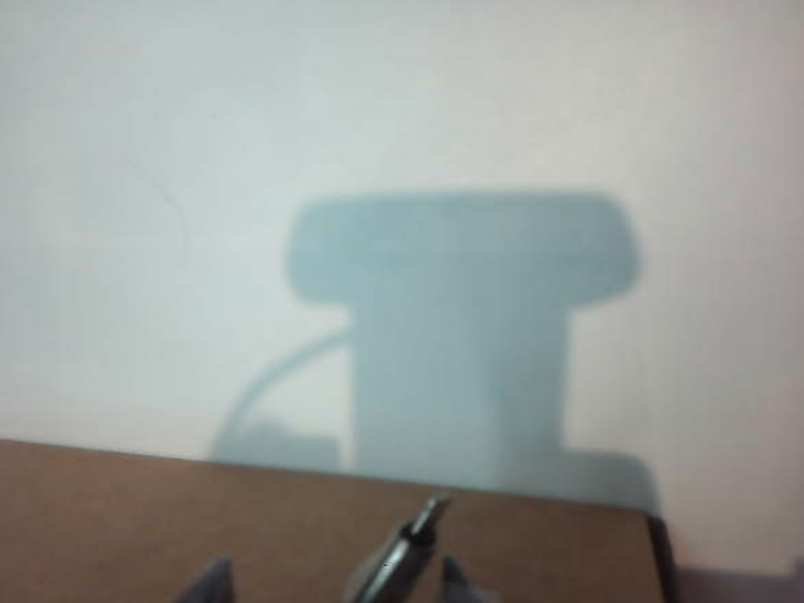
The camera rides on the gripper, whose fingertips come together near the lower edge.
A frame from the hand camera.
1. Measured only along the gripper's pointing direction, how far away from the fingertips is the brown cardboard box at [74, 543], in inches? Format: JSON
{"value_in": 1.6}
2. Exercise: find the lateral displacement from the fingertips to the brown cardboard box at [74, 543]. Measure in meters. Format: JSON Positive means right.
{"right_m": -0.068}
